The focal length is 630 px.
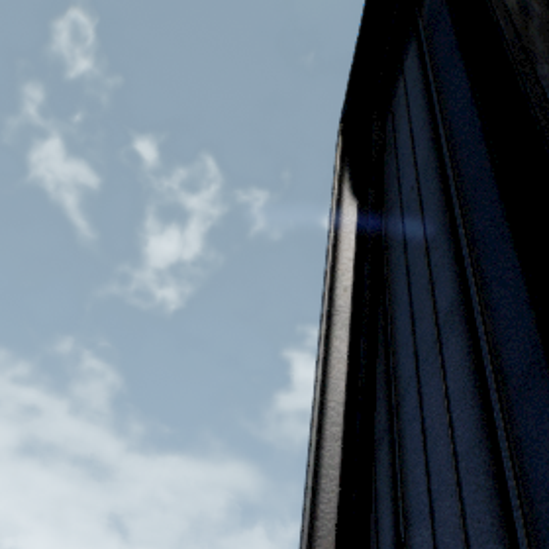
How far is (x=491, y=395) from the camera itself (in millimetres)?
2854

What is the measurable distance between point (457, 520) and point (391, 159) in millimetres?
3944

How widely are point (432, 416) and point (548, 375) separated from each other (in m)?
1.22

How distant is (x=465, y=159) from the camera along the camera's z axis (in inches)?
156

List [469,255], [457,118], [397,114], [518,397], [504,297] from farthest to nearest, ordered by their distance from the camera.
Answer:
[397,114]
[457,118]
[469,255]
[504,297]
[518,397]

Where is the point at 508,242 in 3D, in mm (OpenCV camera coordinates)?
(1097, -130, 3055)

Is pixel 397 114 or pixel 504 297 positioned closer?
pixel 504 297

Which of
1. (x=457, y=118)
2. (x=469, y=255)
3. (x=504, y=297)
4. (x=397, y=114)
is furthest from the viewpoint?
(x=397, y=114)

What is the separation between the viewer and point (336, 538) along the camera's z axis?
15.4ft

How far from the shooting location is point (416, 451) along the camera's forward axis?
3671mm

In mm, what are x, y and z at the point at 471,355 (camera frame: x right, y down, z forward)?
(990, 429, 3183)

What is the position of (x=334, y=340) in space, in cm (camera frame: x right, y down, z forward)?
(54, 64, 582)

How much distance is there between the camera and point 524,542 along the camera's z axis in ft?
7.46

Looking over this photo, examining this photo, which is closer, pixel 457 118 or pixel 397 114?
pixel 457 118

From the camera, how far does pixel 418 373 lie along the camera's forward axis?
13.0ft

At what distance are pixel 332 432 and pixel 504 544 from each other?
9.53 ft

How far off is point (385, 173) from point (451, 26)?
63.1 inches

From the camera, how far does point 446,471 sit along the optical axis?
317 cm

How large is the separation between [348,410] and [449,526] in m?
2.38

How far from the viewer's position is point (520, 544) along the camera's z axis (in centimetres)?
230

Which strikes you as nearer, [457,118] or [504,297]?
[504,297]

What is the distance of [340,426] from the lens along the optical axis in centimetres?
531

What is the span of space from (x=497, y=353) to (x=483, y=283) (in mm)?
475
